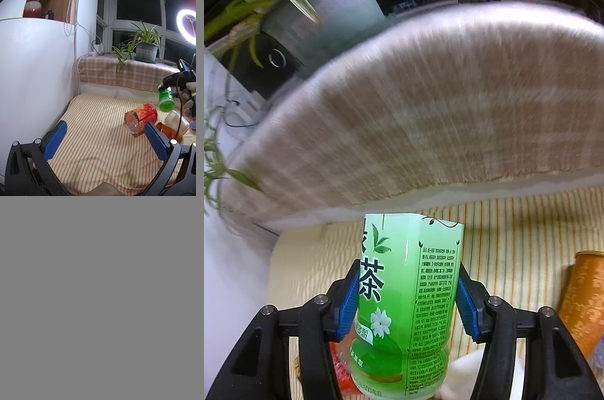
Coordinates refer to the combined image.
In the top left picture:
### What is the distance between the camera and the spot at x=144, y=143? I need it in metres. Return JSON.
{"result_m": 0.245}

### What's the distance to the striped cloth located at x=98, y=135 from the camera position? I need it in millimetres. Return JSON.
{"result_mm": 287}

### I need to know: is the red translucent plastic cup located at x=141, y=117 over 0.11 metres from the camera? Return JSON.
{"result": true}

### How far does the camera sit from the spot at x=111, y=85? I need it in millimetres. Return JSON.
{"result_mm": 489}

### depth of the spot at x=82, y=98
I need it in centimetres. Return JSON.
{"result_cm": 49.7}

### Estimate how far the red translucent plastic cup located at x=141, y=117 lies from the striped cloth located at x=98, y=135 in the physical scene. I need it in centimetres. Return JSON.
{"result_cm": 14.6}

